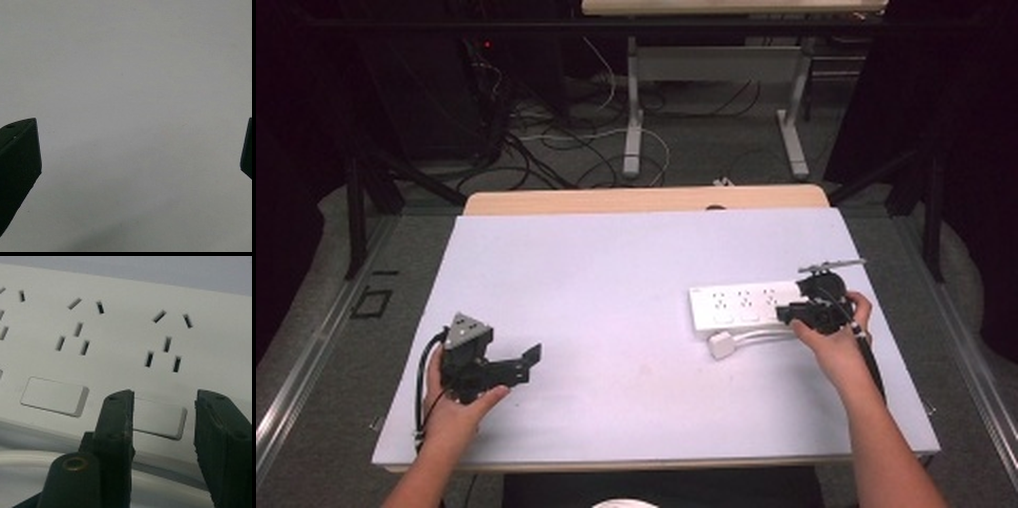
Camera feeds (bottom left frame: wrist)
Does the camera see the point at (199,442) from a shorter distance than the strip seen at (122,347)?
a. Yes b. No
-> a
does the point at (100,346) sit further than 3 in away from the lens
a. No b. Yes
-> b
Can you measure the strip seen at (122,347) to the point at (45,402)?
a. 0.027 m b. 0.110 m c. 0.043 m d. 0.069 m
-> c
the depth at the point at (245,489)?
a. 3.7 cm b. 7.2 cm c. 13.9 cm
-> b
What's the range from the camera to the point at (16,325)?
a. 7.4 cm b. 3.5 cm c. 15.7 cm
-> c
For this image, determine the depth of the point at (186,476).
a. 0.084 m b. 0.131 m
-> b
